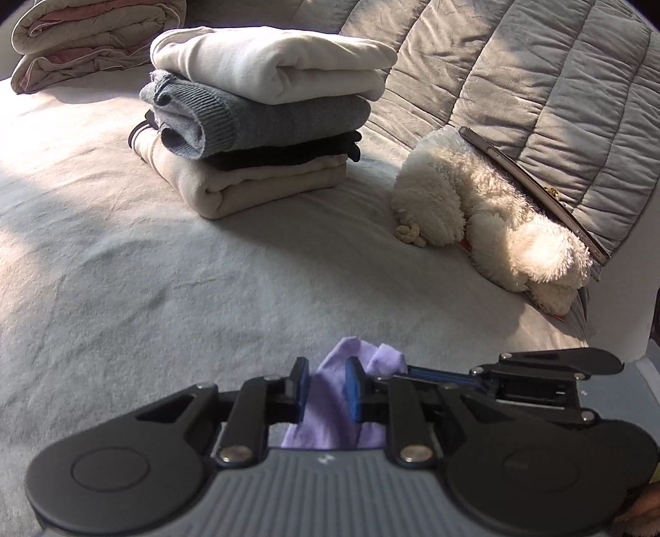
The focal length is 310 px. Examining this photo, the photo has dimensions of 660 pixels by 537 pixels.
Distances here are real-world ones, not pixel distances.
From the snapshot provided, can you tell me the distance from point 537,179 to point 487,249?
0.839 feet

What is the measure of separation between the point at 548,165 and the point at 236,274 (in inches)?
20.02

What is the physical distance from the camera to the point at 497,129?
0.408 meters

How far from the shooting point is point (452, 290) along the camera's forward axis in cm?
26.8

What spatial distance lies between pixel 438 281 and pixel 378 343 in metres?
0.107

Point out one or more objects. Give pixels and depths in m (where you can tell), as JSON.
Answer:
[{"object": "purple cloth", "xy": [330, 396], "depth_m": 0.151}, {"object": "padded grey headboard", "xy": [536, 70], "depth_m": 0.326}, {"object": "fluffy white toy", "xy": [487, 218], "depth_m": 0.315}, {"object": "rolled-up quilt", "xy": [90, 37]}, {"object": "big grey bed", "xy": [173, 264], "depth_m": 0.189}]

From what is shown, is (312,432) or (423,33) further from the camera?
(423,33)

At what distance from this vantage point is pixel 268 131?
0.196 meters

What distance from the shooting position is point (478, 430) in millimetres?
64

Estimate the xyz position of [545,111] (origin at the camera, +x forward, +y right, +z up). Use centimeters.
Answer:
(34.9, 36.6, 29.8)

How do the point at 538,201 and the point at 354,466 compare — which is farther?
the point at 538,201

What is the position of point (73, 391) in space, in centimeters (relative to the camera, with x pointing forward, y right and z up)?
(11.2, -12.8, -5.1)

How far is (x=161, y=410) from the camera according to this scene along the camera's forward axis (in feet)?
0.248

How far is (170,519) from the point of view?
3.8 centimetres

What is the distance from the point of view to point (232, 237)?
0.224m

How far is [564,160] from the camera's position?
360mm

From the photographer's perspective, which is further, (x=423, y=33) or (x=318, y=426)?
(x=423, y=33)

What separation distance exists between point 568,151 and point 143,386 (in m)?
0.604
